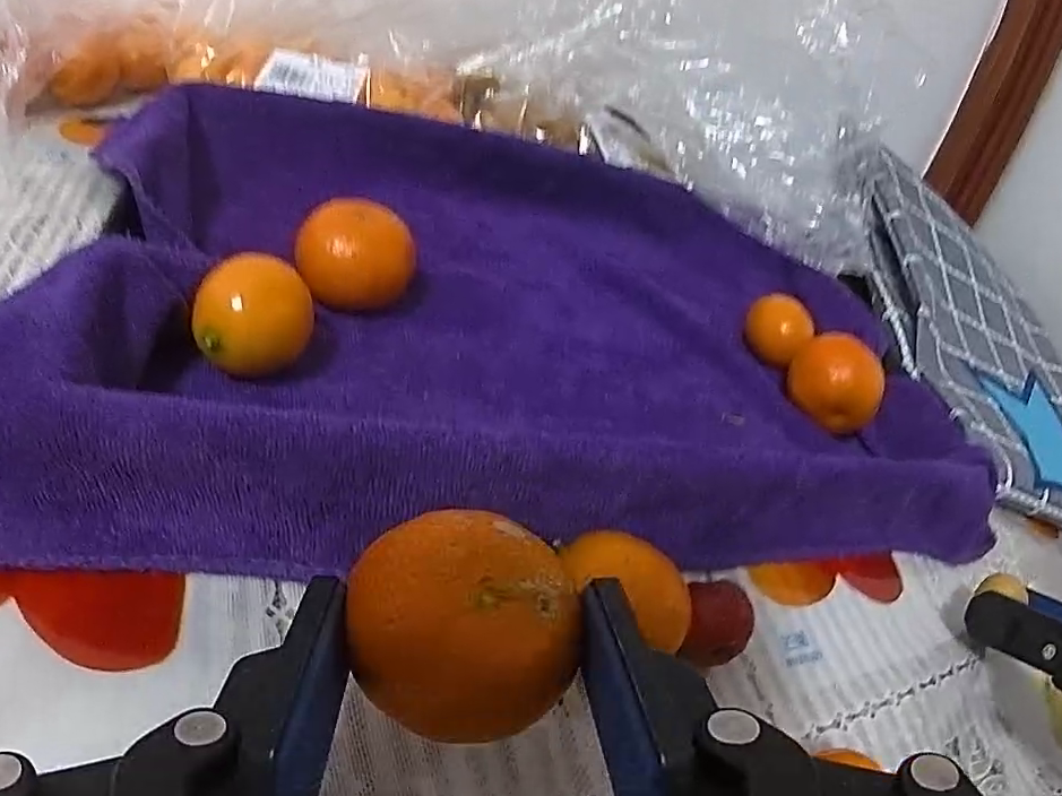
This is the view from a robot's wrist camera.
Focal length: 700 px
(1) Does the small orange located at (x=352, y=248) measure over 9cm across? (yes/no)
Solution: no
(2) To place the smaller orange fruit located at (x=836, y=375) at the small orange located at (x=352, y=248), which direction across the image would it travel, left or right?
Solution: left
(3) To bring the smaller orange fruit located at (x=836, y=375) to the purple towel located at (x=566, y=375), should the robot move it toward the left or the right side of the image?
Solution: left
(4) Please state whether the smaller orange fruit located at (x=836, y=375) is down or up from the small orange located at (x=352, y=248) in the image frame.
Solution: down
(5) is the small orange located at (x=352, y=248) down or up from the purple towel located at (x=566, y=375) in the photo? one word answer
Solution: up
